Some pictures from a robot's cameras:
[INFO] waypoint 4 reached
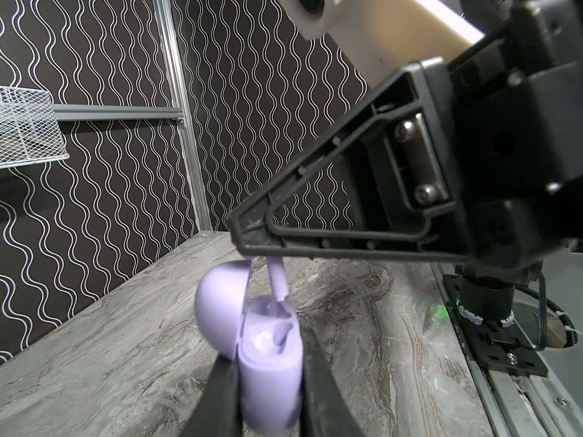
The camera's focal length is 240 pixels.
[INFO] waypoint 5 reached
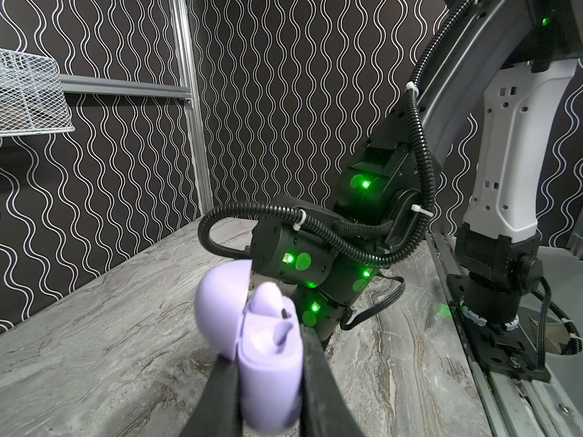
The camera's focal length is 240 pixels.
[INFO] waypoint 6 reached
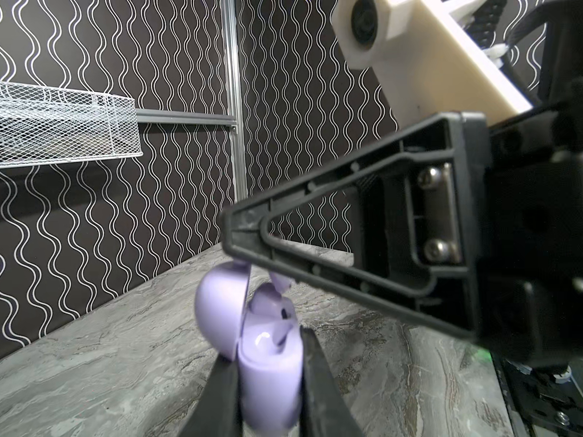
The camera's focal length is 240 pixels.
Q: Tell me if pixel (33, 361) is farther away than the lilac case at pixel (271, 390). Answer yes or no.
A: Yes
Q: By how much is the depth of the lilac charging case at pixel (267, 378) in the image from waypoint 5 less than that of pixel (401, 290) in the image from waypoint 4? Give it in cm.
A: 43.8
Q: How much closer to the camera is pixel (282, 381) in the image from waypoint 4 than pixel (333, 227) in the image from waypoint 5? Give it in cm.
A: 14.9
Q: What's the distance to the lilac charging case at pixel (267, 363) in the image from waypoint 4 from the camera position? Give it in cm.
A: 6.7
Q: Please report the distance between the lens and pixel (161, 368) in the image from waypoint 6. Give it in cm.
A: 38.7
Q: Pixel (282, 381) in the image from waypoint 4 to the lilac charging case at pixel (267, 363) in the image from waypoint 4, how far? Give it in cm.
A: 0.5
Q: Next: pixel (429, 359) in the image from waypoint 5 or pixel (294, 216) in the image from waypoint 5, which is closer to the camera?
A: pixel (294, 216) in the image from waypoint 5
